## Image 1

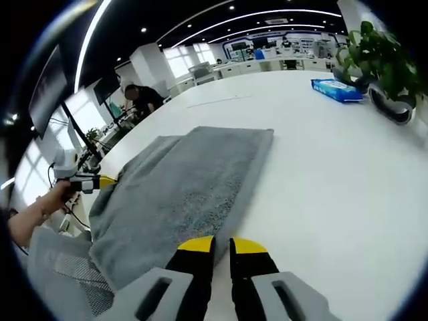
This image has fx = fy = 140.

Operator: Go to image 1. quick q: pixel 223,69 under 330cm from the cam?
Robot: Yes
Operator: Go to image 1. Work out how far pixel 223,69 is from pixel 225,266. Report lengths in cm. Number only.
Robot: 294.2
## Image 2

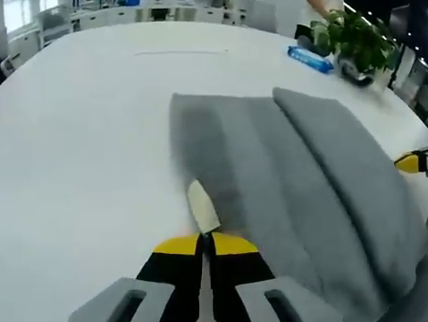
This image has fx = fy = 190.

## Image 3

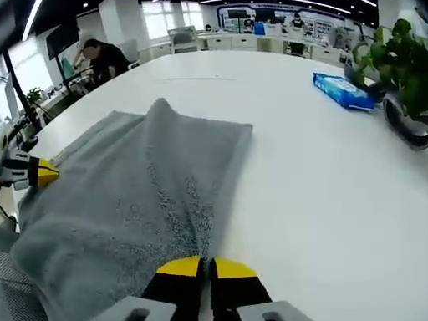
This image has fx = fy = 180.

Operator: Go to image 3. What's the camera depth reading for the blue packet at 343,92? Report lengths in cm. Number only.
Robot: 30.2
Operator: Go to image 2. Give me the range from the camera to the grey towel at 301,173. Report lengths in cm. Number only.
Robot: 19.2
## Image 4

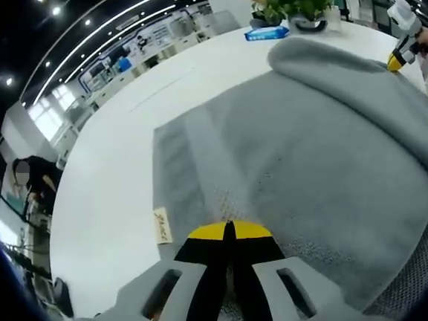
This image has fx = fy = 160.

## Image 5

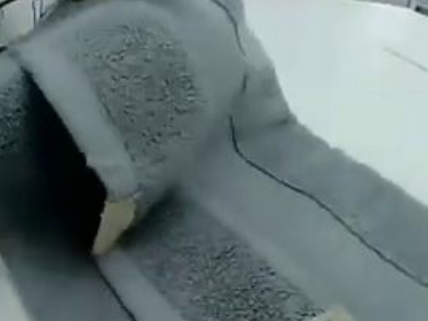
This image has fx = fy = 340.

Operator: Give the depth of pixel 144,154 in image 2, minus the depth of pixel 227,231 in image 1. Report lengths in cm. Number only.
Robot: 5.1
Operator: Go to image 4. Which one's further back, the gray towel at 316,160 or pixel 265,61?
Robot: pixel 265,61
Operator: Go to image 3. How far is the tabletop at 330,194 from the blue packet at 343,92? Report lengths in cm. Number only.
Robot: 29.6
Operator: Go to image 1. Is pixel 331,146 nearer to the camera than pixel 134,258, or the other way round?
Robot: pixel 134,258
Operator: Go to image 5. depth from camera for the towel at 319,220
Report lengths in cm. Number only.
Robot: 16.1
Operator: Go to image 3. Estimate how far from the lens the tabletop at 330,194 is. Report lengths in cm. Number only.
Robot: 16.1
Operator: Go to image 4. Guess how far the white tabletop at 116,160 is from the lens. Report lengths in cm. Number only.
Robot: 26.6
